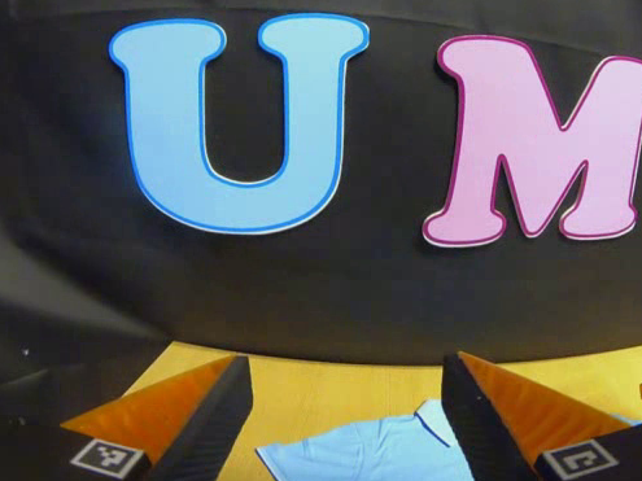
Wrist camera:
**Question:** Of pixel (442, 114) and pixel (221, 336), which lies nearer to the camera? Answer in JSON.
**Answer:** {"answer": "pixel (442, 114)"}

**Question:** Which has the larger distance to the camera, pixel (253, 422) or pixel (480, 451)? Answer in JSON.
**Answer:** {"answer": "pixel (253, 422)"}

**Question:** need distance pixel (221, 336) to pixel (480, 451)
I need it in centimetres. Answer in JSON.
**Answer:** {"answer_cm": 69.7}

